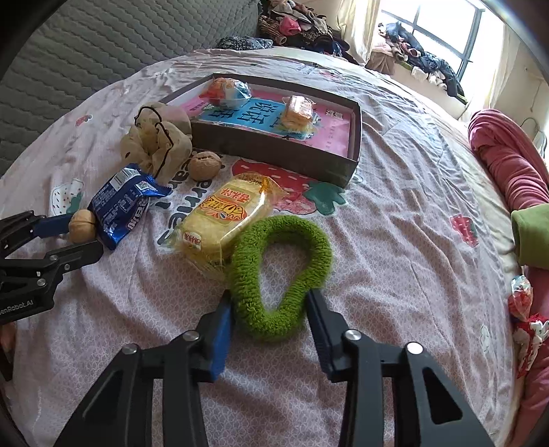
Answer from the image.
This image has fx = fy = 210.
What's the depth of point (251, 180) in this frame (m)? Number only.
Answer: 0.171
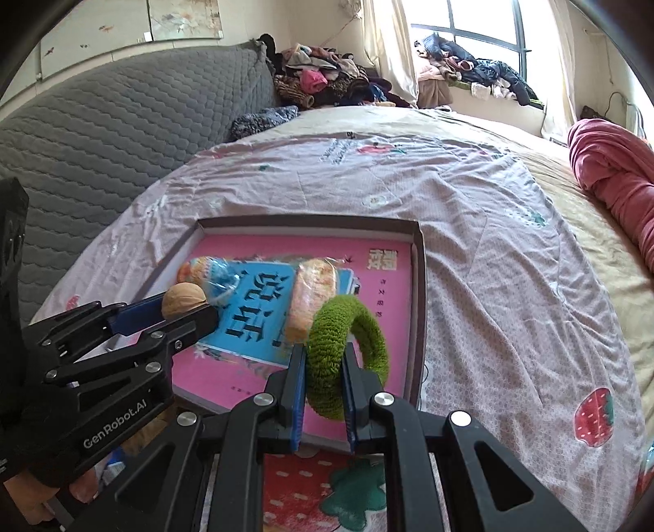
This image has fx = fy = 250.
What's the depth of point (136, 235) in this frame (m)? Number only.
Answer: 0.402
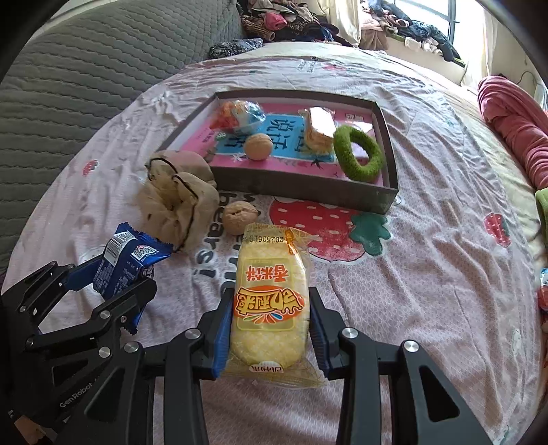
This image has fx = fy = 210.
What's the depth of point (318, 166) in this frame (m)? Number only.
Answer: 0.233
